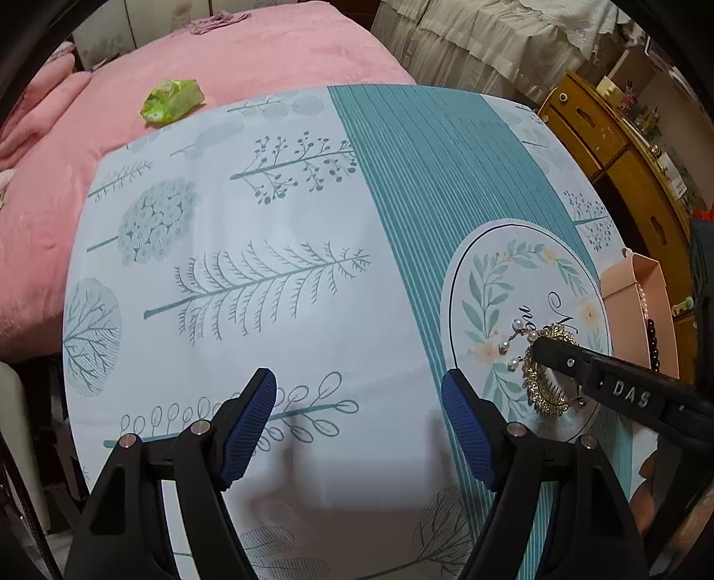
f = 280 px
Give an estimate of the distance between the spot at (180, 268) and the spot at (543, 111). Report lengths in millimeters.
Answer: 1139 mm
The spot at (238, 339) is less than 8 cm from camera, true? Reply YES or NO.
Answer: NO
